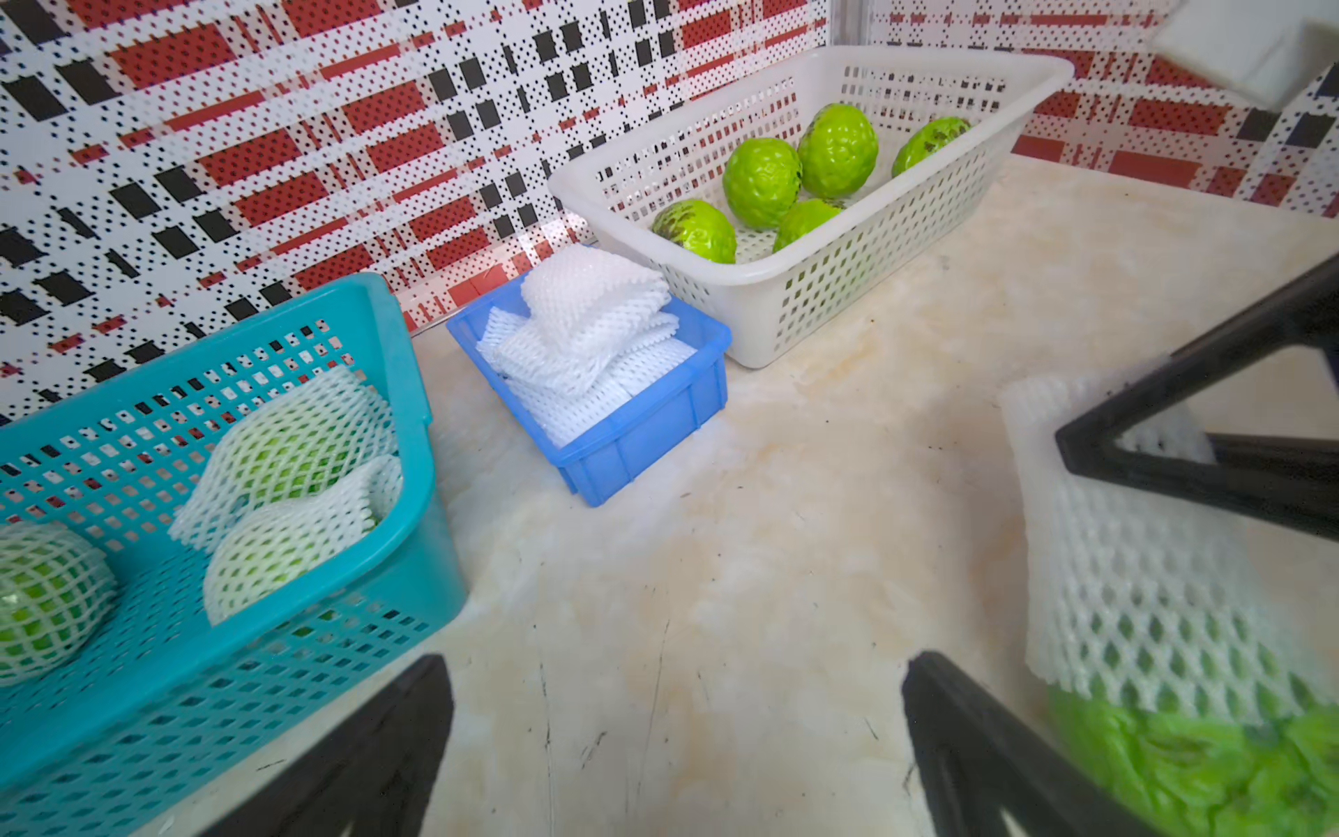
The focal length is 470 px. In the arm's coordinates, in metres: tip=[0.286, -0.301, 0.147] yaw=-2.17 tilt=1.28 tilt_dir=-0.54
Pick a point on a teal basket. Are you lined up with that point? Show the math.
Teal basket: pixel (123, 457)
Going straight down, the gripper lands at: (747, 807)
Offset right in the image ≈ -0.390 m
Offset up in the image ≈ 0.177 m
Image right, in the arm's axes = (cos(yaw), sin(yaw)) = (cos(-2.17), sin(-2.17)) = (-0.564, -0.826)
Image up, in the arm's axes = (-sin(yaw), cos(yaw)) = (0.826, -0.564)
Move = offset right * image right + offset up * image up = -0.390 * (-0.564, -0.826) + 0.177 * (0.826, -0.564) = (0.366, 0.222) m
New position = tip + move = (0.286, -0.301) + (0.366, 0.222) = (0.652, -0.079) m
Distance to move = sqrt(0.366^2 + 0.222^2) = 0.428 m
Lined up (within 0.02 m)? 0.428 >= 0.02, so no
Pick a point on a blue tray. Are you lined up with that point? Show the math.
Blue tray: pixel (657, 420)
Going straight down, the gripper lands at: (747, 807)
Offset right in the image ≈ -0.030 m
Offset up in the image ≈ 0.171 m
Image right, in the arm's axes = (cos(yaw), sin(yaw)) = (cos(-2.17), sin(-2.17)) = (-0.564, -0.826)
Image up, in the arm's axes = (-sin(yaw), cos(yaw)) = (0.826, -0.564)
Move = offset right * image right + offset up * image up = -0.030 * (-0.564, -0.826) + 0.171 * (0.826, -0.564) = (0.158, -0.072) m
New position = tip + move = (0.286, -0.301) + (0.158, -0.072) = (0.444, -0.373) m
Distance to move = sqrt(0.158^2 + (-0.072)^2) = 0.174 m
Lined up (within 0.02 m)? 0.174 >= 0.02, so no
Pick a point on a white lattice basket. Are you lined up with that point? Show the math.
White lattice basket: pixel (774, 294)
Going straight down, the gripper lands at: (747, 807)
Offset right in the image ≈ 0.050 m
Offset up in the image ≈ 0.211 m
Image right, in the arm's axes = (cos(yaw), sin(yaw)) = (cos(-2.17), sin(-2.17)) = (-0.564, -0.826)
Image up, in the arm's axes = (-sin(yaw), cos(yaw)) = (0.826, -0.564)
Move = offset right * image right + offset up * image up = 0.050 * (-0.564, -0.826) + 0.211 * (0.826, -0.564) = (0.146, -0.160) m
New position = tip + move = (0.286, -0.301) + (0.146, -0.160) = (0.432, -0.461) m
Distance to move = sqrt(0.146^2 + (-0.160)^2) = 0.217 m
Lined up (within 0.02 m)? 0.217 >= 0.02, so no
